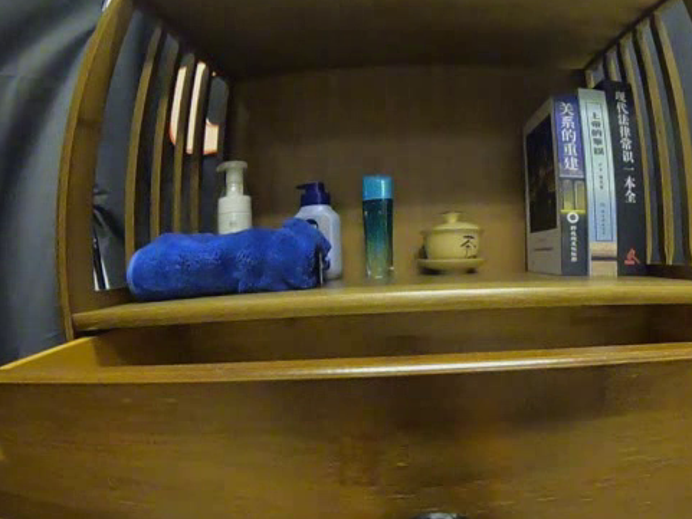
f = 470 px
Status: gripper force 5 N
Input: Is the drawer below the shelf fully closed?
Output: No, the drawer is pulled open.
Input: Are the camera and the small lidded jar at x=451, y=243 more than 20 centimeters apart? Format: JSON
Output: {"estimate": true}
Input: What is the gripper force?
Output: The gripper force is 5 N.
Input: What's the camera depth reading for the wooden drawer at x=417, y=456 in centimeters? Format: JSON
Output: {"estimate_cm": 13.6}
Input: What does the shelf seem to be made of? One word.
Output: Wood
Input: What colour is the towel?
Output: The towel is blue.
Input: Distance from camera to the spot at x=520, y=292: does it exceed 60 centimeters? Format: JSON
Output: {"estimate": false}
